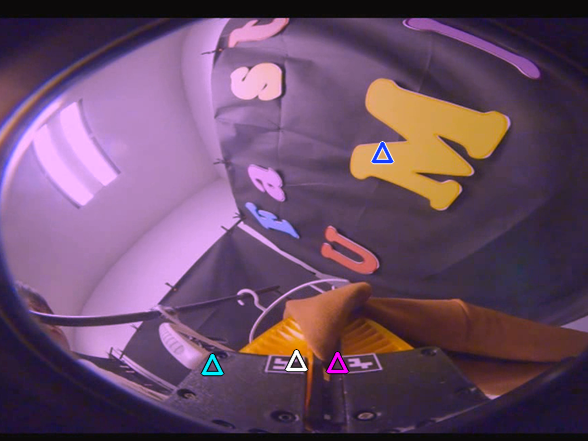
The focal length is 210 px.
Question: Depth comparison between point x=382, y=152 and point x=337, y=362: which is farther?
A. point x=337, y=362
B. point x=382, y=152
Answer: B

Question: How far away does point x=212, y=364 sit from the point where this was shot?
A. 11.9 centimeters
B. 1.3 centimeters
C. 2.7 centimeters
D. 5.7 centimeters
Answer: D

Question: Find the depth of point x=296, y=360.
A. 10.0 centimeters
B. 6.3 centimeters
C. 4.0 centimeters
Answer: B

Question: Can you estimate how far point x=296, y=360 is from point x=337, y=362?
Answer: 1.6 centimeters

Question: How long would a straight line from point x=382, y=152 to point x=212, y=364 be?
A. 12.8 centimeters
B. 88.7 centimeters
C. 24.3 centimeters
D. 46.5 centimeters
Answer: D

